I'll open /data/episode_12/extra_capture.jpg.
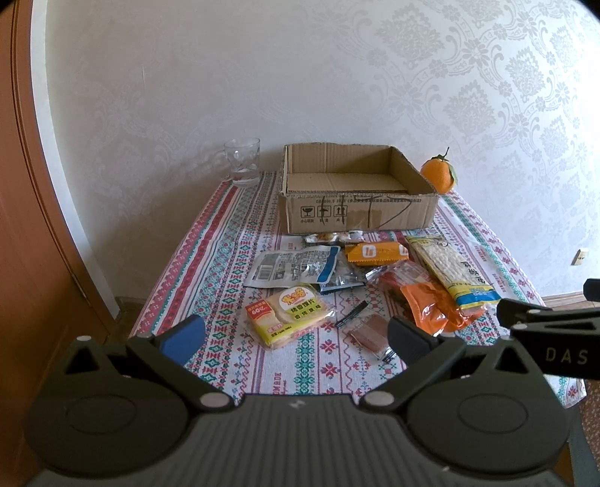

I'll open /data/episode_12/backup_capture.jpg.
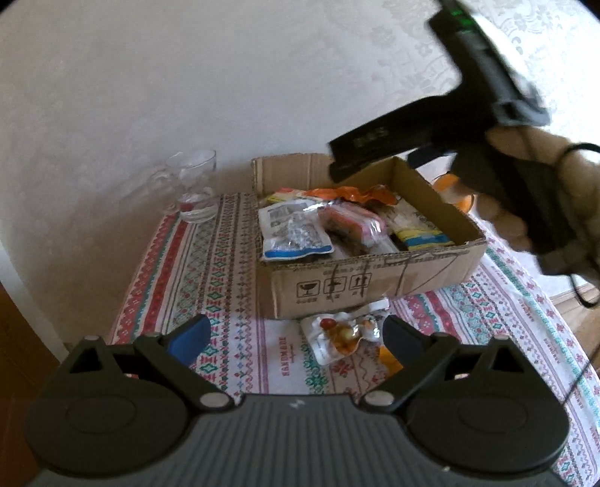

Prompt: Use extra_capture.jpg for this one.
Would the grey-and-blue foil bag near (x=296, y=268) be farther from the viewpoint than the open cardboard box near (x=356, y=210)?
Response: no

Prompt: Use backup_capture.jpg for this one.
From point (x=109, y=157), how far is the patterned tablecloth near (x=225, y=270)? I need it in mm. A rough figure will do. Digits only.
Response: 310

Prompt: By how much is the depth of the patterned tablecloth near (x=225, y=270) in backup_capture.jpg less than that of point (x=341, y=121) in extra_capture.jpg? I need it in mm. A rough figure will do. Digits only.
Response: 248

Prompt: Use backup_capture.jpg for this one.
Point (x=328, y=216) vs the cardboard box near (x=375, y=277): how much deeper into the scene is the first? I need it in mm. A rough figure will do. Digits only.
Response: 86

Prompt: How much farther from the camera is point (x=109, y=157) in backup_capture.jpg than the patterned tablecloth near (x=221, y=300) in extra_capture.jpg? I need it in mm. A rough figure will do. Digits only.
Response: 53

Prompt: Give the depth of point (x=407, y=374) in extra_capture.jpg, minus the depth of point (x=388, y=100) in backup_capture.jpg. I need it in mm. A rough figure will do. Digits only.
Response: -327

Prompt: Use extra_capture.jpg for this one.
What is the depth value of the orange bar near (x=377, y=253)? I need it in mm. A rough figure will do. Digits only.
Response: 322

